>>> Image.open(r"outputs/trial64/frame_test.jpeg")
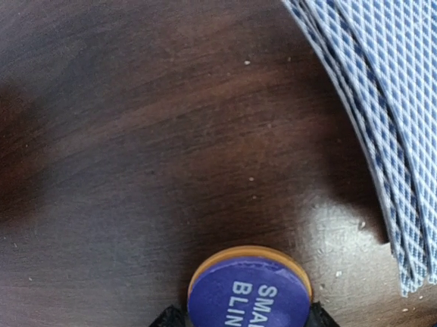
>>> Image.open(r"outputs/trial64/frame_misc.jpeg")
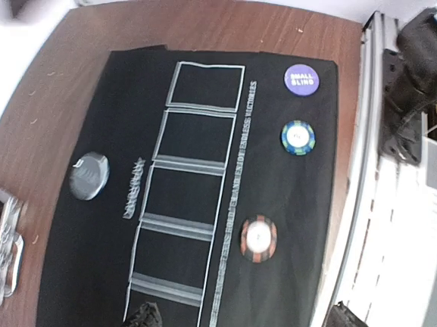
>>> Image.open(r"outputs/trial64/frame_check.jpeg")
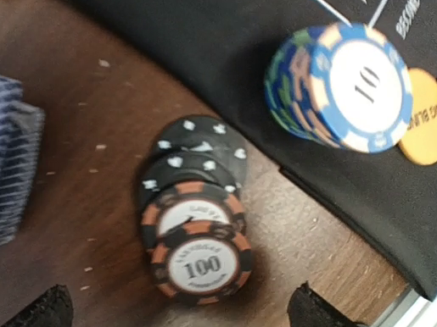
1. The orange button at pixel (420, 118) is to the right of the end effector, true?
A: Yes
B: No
A
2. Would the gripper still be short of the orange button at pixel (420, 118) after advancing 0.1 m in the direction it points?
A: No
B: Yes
A
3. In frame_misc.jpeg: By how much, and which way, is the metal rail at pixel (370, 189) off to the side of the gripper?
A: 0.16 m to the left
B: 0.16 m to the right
B
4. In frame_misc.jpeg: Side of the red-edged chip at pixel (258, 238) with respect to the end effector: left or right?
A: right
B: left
A
